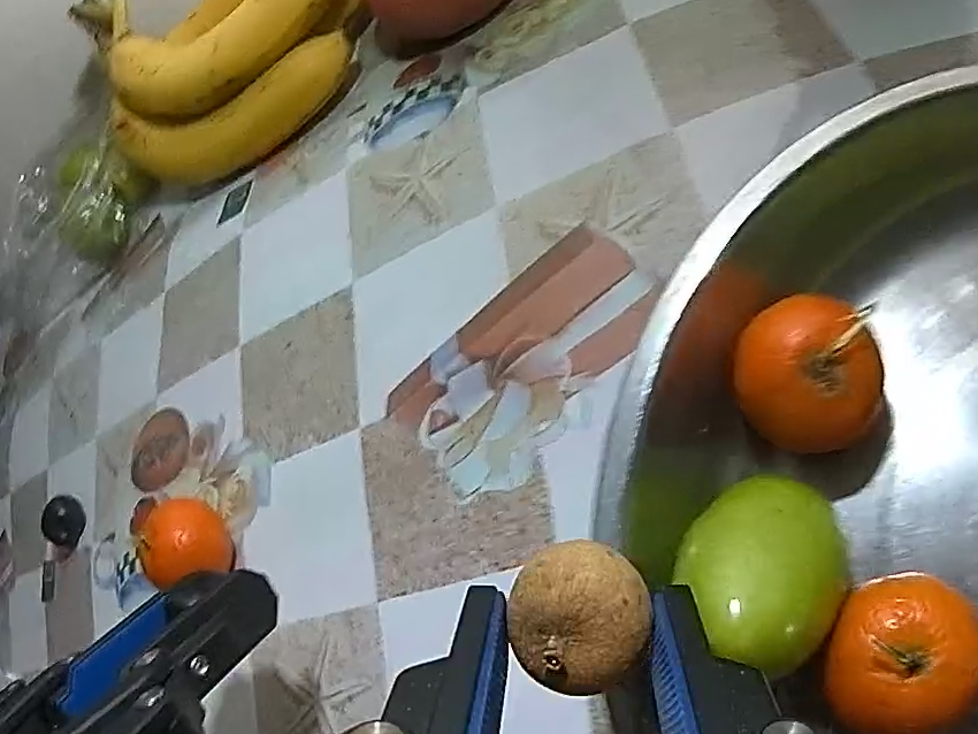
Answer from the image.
<question>If you walked around to the far side and faced the camera, would the orange @ (909, 650) be on your right or left relative to the small brown fruit @ (577, 598)?</question>
<answer>Left</answer>
<question>If your gaze crosses the photo side to side and lands on the orange @ (909, 650) later than the small brown fruit @ (577, 598), which edge is it heading toward, left or right?</question>
<answer>Right</answer>
